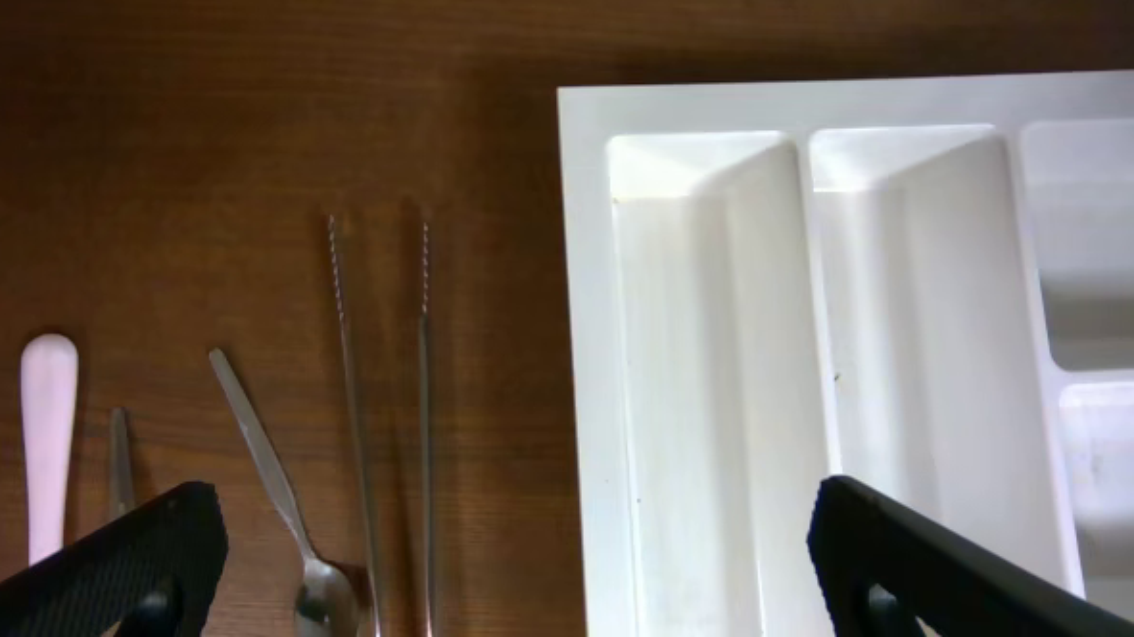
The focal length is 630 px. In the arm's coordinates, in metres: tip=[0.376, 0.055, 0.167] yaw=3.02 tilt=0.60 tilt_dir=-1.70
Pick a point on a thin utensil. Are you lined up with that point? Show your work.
Thin utensil: at (342, 311)
Where the gripper would land if it went straight down: (517, 430)
Offset right in the picture ≈ -0.078 m
Offset up in the picture ≈ 0.050 m
Picture right, in the arm's axes = (cos(yaw), sin(yaw)) = (cos(3.02), sin(3.02)) = (-0.993, 0.121)
Picture up, in the arm's axes = (-sin(yaw), cos(yaw)) = (-0.121, -0.993)
Move = offset right × picture right + offset up × picture up = -0.078 × (-0.993, 0.121) + 0.050 × (-0.121, -0.993) = (0.071, -0.059) m
New position = tip + move = (0.376, 0.055) + (0.071, -0.059) = (0.447, -0.004) m
Length of the move = √(0.071² + (-0.059)²) = 0.092 m
Lined up (within 0.02 m)? 0.092 ≥ 0.02, so no
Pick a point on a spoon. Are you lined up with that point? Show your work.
Spoon: at (325, 605)
Where the gripper would land if it went straight down: (517, 430)
Offset right in the picture ≈ -0.079 m
Offset up in the picture ≈ -0.072 m
Picture right, in the arm's axes = (cos(yaw), sin(yaw)) = (cos(3.02), sin(3.02)) = (-0.993, 0.121)
Picture up, in the arm's axes = (-sin(yaw), cos(yaw)) = (-0.121, -0.993)
Move = offset right × picture right + offset up × picture up = -0.079 × (-0.993, 0.121) + (-0.072) × (-0.121, -0.993) = (0.087, 0.062) m
New position = tip + move = (0.376, 0.055) + (0.087, 0.062) = (0.463, 0.117) m
Length of the move = √(0.087² + 0.062²) = 0.107 m
Lined up (within 0.02 m)? 0.107 ≥ 0.02, so no
